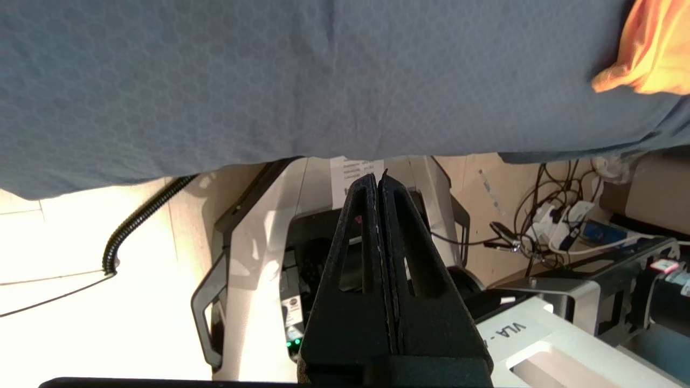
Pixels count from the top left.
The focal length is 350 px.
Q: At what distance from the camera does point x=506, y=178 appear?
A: 44.0 in
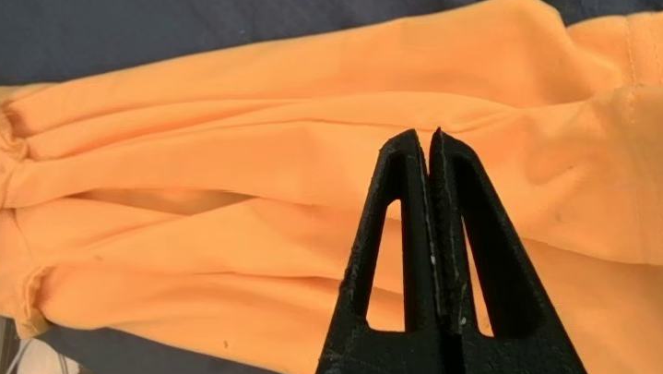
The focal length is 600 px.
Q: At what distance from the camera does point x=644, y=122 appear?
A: 6.6 in
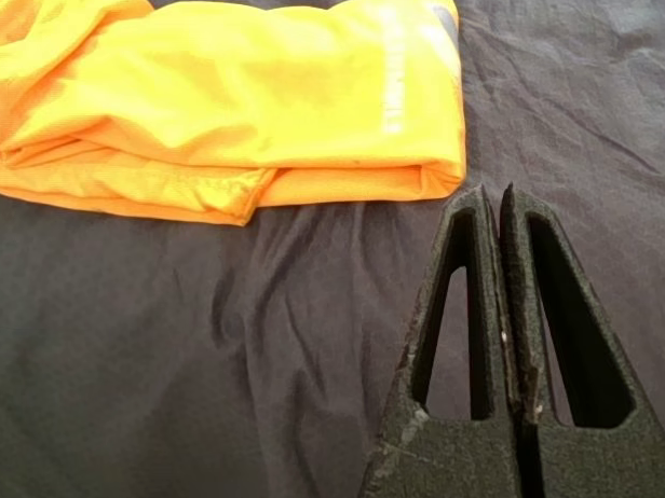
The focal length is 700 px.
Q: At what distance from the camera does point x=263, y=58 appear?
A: 15.8 in
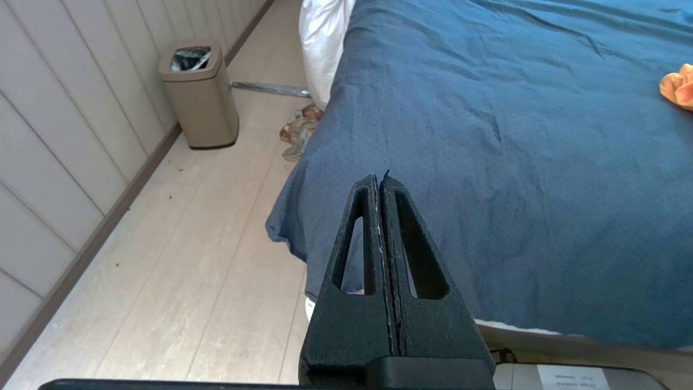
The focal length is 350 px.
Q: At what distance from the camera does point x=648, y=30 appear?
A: 23.2 in
